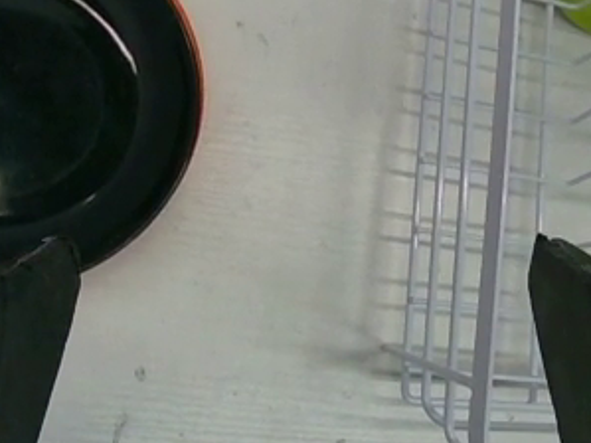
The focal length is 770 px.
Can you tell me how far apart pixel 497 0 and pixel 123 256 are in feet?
0.73

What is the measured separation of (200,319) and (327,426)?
73mm

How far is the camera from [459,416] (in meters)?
0.36

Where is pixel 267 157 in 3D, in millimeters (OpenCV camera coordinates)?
(-12, -29, 341)

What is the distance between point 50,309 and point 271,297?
0.20 m

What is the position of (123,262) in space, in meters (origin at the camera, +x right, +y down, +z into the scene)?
(-0.070, 0.016, 0.321)

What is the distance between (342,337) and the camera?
34.6cm

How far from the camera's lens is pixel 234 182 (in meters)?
0.34

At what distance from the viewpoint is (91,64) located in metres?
0.31

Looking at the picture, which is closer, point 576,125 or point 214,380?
point 214,380

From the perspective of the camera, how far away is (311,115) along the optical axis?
1.140 feet

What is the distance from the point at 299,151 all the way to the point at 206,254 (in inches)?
2.42

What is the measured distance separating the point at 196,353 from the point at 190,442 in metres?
0.04

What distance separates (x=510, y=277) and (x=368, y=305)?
2.97 inches

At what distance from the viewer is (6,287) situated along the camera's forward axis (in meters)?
0.12

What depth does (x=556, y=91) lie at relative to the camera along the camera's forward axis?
1.267 feet

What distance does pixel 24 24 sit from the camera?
30.2 centimetres

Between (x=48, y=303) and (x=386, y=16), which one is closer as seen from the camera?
(x=48, y=303)

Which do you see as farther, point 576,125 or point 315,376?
point 576,125

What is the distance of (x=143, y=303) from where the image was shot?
0.32 m

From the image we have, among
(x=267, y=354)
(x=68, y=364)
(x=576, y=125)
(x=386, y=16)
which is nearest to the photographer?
(x=68, y=364)

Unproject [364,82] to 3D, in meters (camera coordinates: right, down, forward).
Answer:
(0.032, -0.065, 0.356)

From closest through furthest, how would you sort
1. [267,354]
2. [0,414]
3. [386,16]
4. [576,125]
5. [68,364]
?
[0,414] < [68,364] < [267,354] < [386,16] < [576,125]
